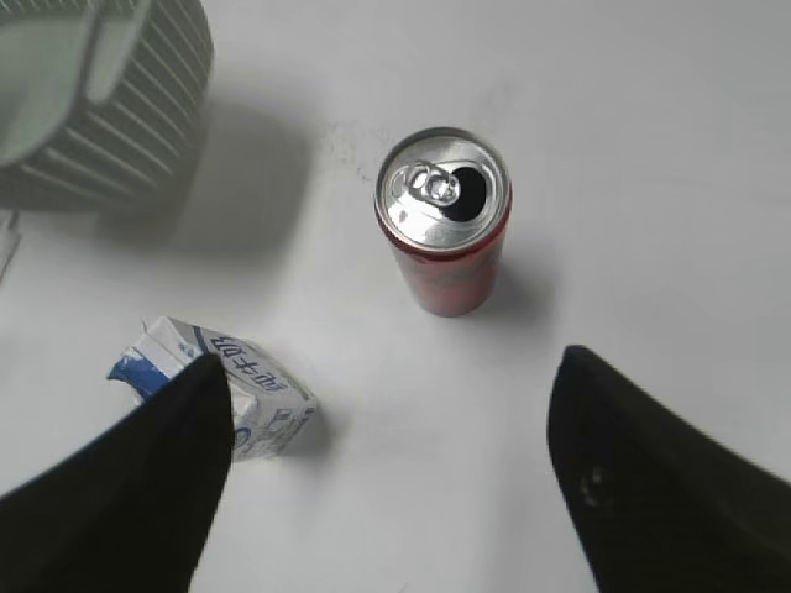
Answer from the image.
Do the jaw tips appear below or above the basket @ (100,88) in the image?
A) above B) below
B
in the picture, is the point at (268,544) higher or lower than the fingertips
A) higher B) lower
B
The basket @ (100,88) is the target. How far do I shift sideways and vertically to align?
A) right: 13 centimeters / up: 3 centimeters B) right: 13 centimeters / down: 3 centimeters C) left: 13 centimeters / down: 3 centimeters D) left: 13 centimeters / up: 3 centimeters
D
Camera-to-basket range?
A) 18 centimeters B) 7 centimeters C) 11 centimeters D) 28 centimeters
D
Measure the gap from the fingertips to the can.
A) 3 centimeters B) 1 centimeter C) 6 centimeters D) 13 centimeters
D
